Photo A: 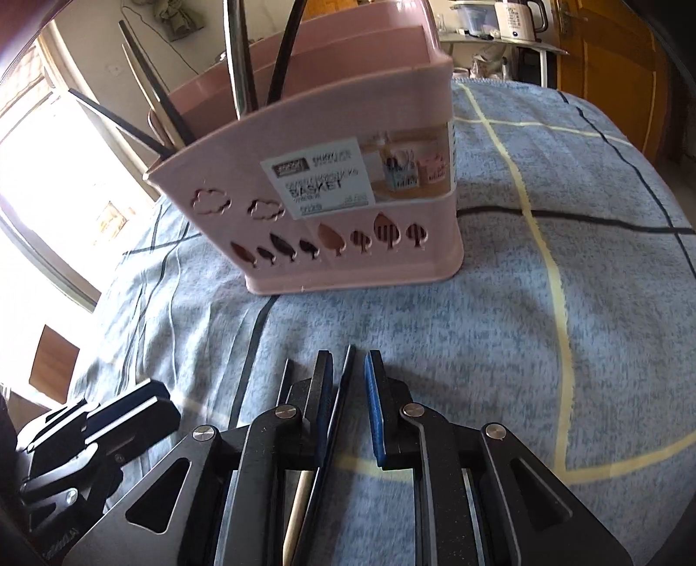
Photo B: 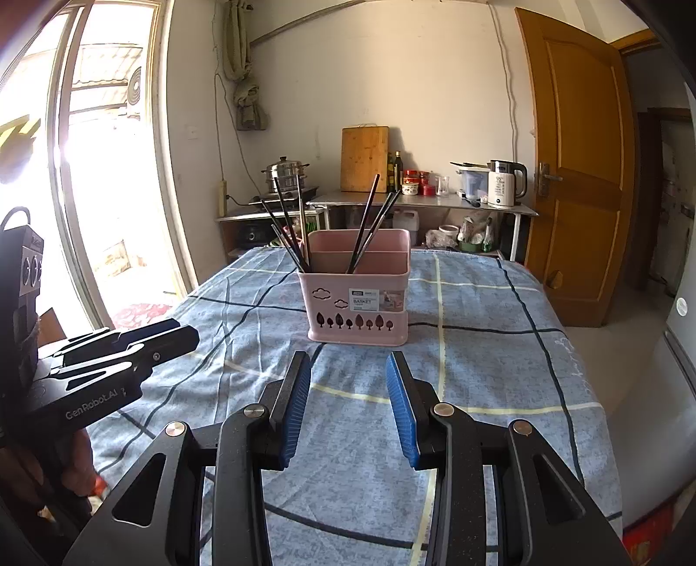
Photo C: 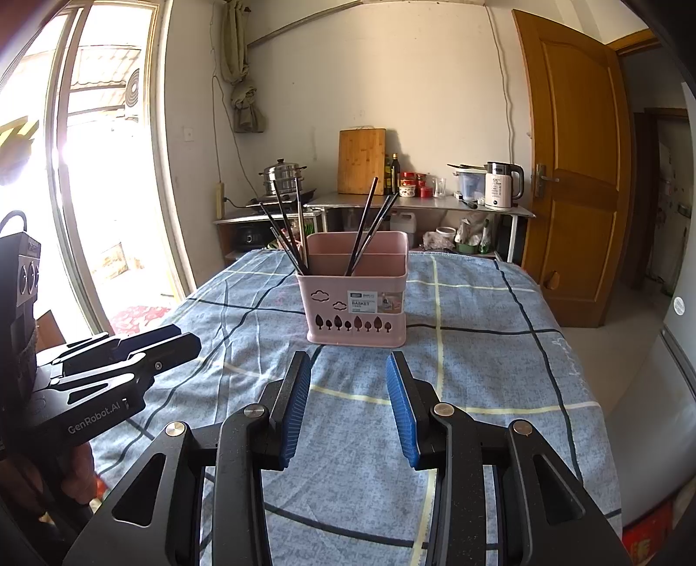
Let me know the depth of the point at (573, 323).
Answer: 1323 millimeters.
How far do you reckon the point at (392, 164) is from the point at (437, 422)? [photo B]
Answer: 1713 millimeters.
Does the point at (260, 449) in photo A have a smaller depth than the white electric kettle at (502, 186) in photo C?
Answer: Yep.
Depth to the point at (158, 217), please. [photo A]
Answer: 340 millimeters.
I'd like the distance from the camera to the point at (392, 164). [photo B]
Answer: 1539 millimeters.
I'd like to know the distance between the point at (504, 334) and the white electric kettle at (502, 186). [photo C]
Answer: 1024 millimeters.
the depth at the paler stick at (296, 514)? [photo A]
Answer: 95 millimeters.
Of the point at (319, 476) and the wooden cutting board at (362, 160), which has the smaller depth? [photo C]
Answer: The point at (319, 476).
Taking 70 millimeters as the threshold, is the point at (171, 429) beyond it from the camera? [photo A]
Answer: Yep.
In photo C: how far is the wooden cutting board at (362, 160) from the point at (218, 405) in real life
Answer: 1627 millimeters.
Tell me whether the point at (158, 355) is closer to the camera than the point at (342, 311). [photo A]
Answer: Nope.
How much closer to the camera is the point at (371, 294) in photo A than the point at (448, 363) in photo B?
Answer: 174 millimeters.
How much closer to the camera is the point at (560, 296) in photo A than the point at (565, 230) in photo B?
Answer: 992 millimeters.
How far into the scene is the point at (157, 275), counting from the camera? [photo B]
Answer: 2089 millimeters.
